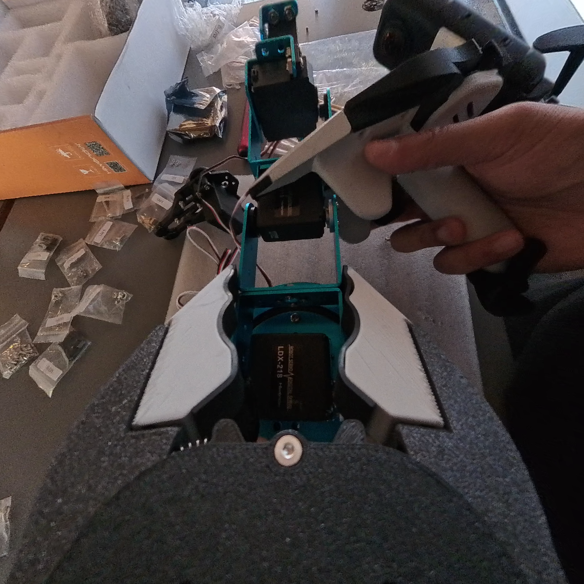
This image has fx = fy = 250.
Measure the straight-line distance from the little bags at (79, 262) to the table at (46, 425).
17.3cm

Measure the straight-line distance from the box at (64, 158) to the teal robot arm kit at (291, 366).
35.6cm

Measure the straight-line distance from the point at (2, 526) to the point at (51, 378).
11.9cm

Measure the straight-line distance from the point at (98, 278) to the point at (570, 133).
38.5cm

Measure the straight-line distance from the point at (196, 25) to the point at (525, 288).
54.1cm

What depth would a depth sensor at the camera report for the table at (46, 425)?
23.1cm

